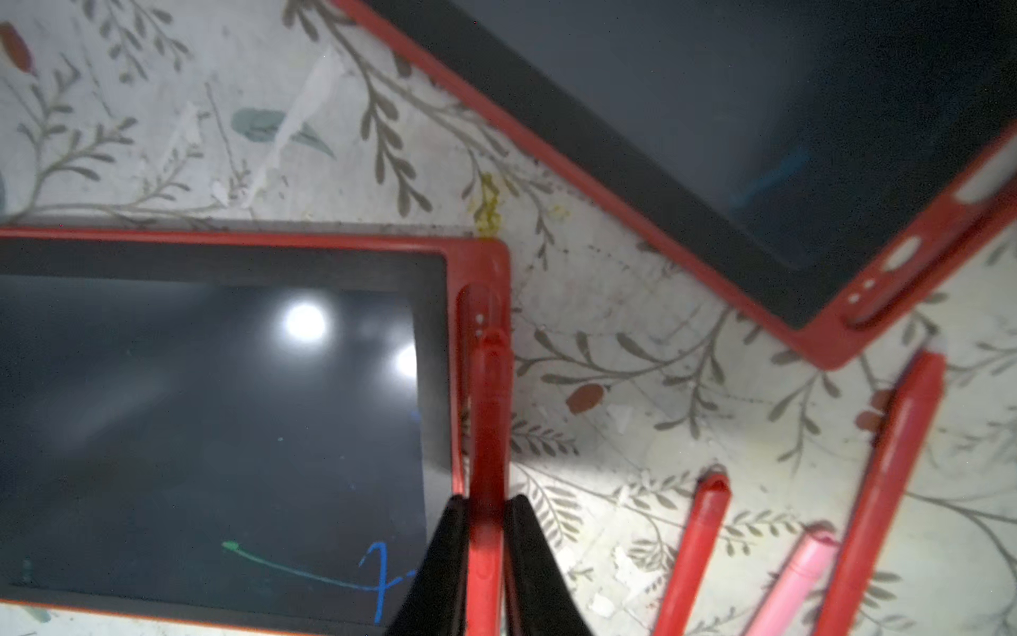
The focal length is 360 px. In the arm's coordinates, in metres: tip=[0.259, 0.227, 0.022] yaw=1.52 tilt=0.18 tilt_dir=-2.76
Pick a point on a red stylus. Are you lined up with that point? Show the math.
Red stylus: at (845, 599)
Going straight down, the gripper lands at: (495, 514)
Offset right in the picture ≈ 0.107 m
Offset up in the picture ≈ -0.034 m
Picture right, in the arm's axes = (cos(yaw), sin(yaw)) = (cos(1.52), sin(1.52)) = (0.051, 0.999)
Picture up, in the arm's axes = (-sin(yaw), cos(yaw)) = (-0.999, 0.051)
Move = offset right × picture right + offset up × picture up = 0.107 × (0.051, 0.999) + (-0.034) × (-0.999, 0.051) = (0.039, 0.105) m
Goal = tip + move = (0.259, 0.227) + (0.039, 0.105) = (0.298, 0.332) m
Distance to move = √(0.039² + 0.105²) = 0.112 m
Lined up (within 0.02 m)? 0.112 ≥ 0.02, so no
